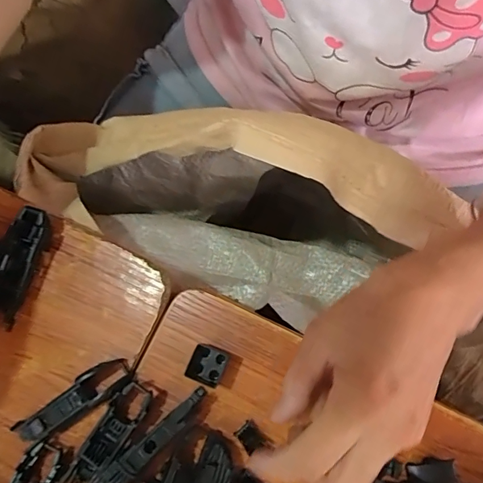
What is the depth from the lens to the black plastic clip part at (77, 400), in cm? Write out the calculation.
Edge pixels: (20, 438), (127, 363)
True span parallel to the image plane ≈ 7.5 cm
Span in the image = √((127 - 20)² + (438 - 363)²) = 131 px
Focal length ≈ 430 px
Distance = focal length × true span / span in the image = 430 × 7.5 / 131 = 24.6 cm
